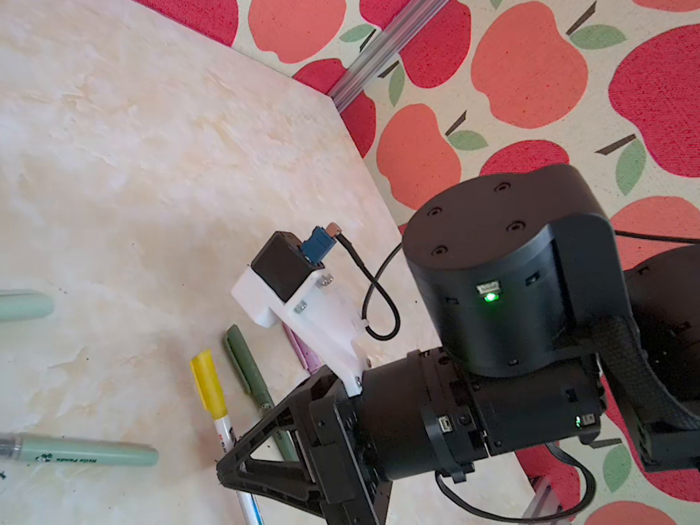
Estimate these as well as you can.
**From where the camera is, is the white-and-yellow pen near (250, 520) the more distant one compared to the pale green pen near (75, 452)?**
yes

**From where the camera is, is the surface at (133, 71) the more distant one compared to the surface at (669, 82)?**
no

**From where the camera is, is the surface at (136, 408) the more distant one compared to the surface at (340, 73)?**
no

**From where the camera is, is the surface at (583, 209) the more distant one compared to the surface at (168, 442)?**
no

